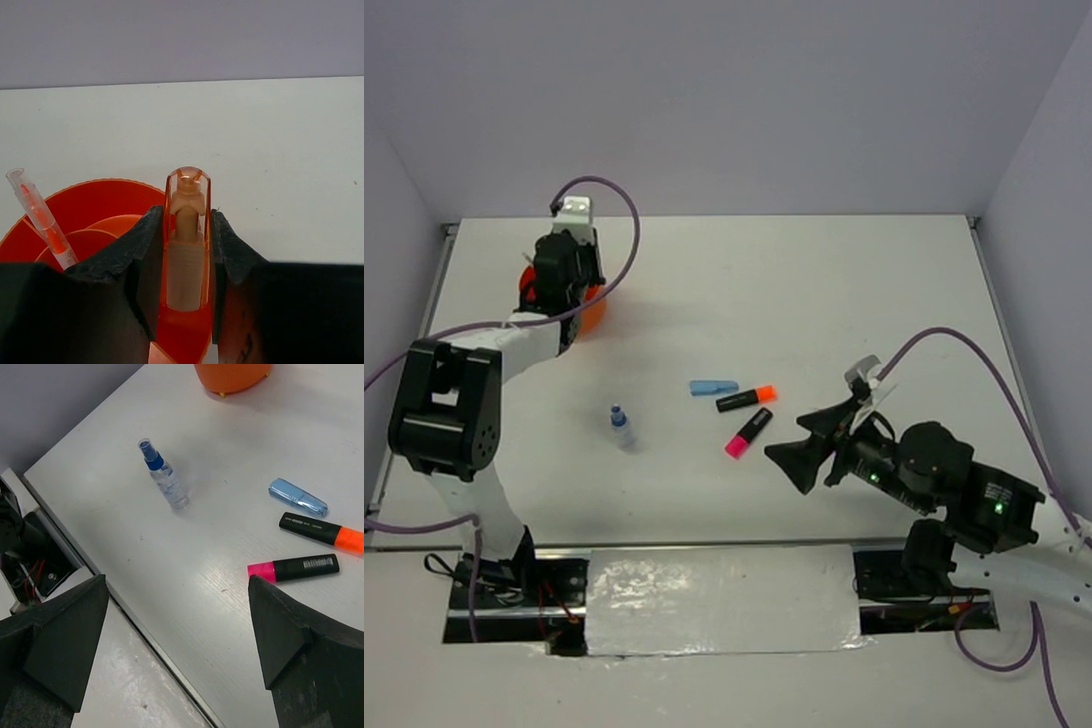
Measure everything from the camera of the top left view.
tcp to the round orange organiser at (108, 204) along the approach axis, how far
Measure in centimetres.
5.7 cm in the pointing direction.
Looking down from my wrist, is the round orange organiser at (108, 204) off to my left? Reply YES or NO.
YES.
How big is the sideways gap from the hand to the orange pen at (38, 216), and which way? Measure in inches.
3.1 in left, approximately.
